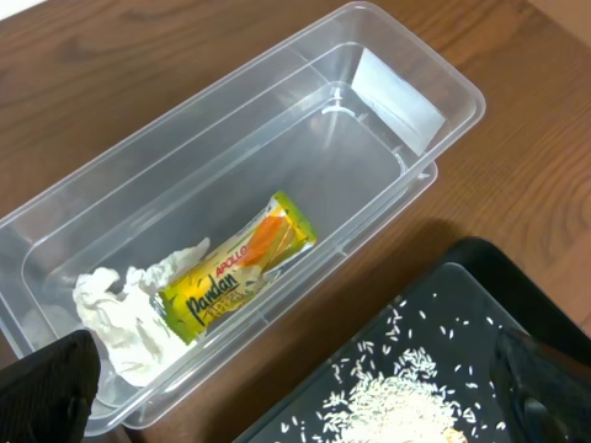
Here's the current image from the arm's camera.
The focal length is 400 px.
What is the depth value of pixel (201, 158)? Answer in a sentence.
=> Relative to the camera, pixel (201, 158) sits at a depth of 31.9 cm.
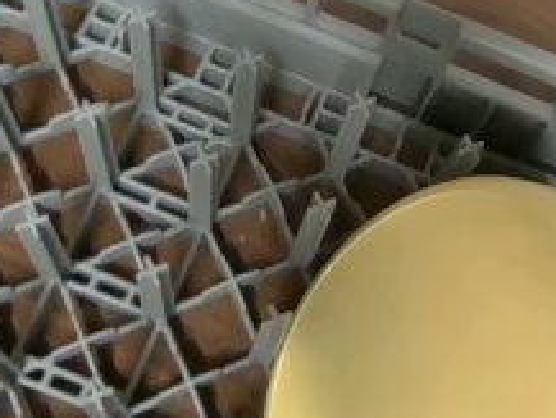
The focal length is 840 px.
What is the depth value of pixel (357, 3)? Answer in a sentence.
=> Relative to the camera, pixel (357, 3) sits at a depth of 39.4 cm.
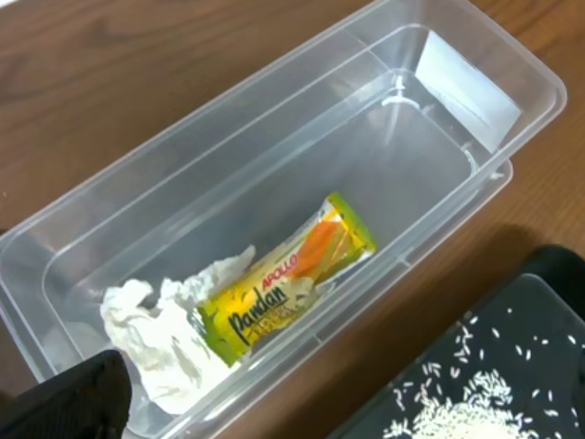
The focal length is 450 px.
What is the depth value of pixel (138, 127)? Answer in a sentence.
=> Relative to the camera, pixel (138, 127) sits at a depth of 38.5 cm.
